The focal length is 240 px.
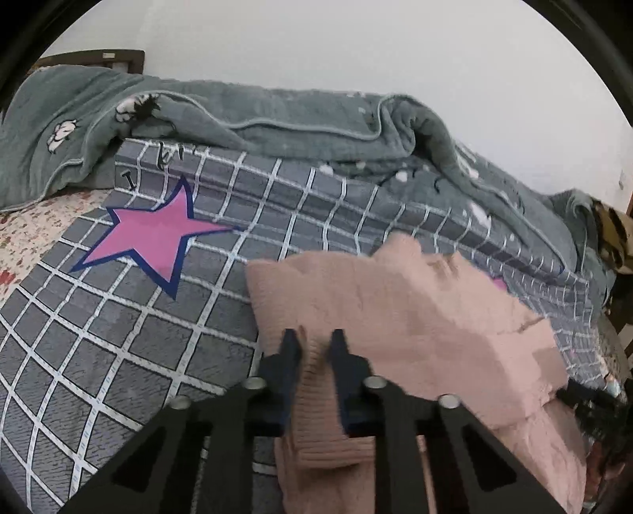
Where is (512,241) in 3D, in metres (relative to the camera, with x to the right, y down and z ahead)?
(0.359, -0.060, 0.326)

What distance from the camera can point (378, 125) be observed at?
306 millimetres

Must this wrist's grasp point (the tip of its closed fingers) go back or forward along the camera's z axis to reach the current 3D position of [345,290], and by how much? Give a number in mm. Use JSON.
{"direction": "forward", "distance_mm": 60}

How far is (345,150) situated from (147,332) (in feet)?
1.030

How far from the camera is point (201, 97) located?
27.5cm

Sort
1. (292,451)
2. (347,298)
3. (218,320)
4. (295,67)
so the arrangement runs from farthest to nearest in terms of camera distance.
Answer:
(295,67) → (347,298) → (218,320) → (292,451)

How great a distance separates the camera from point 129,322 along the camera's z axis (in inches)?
5.07

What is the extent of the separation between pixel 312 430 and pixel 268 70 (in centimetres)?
80.7

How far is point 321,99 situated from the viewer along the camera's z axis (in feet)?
1.088

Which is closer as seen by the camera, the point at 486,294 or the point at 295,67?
the point at 486,294

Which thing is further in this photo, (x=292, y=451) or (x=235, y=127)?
(x=235, y=127)

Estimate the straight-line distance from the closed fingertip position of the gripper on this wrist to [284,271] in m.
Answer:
0.055

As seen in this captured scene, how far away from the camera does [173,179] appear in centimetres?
24.3

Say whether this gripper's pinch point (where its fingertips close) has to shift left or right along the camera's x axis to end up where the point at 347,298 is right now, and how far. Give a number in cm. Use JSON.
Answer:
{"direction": "right", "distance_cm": 2.7}

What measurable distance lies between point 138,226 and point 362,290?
0.229 m

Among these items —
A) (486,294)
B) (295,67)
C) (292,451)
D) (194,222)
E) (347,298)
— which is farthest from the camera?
(295,67)

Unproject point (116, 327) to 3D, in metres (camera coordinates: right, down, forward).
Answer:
(-0.133, 0.035, 0.122)

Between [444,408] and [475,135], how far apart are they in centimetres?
82.4

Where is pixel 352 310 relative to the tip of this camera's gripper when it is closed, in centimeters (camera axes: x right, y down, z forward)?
(2.9, -0.9, 4.5)

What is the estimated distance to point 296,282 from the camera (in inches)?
6.35

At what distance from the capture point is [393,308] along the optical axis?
18.9 centimetres

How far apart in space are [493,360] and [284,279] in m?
0.184

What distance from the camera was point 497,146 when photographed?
1.767 feet

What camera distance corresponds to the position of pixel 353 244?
294 millimetres

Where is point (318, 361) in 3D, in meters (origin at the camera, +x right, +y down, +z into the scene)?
(0.003, 0.044, 0.120)

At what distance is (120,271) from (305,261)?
0.529 feet

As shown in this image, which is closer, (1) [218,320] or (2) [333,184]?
(1) [218,320]
